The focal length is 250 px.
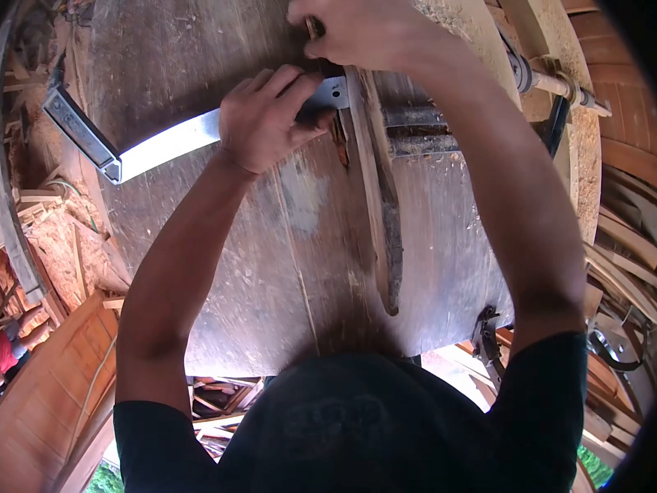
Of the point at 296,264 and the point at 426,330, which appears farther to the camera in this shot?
the point at 426,330

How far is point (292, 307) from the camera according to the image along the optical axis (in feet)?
1.162

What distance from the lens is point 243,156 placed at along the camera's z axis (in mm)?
234

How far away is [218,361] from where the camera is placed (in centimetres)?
39.3

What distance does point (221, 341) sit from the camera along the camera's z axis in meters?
0.375

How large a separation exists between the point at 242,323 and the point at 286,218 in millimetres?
180

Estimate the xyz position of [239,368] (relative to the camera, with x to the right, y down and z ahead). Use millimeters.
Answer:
(-158, 225, 402)

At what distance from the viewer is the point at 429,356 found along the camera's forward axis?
168.8 cm

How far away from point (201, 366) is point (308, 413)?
0.943 ft

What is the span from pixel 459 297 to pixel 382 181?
0.268m

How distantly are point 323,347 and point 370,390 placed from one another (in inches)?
5.91

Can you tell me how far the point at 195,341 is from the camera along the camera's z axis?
375 millimetres

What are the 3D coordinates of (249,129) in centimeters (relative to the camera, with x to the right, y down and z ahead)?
(-7.2, -11.2, 21.2)

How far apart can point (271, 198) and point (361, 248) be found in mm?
131

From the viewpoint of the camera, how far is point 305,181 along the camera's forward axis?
0.971ft

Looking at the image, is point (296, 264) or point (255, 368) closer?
point (296, 264)

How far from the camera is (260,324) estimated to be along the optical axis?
361 millimetres

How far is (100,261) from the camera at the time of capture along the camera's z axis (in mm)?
1267

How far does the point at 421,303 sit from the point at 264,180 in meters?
0.286

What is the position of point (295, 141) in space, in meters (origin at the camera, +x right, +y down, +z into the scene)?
(-0.032, -0.111, 0.249)
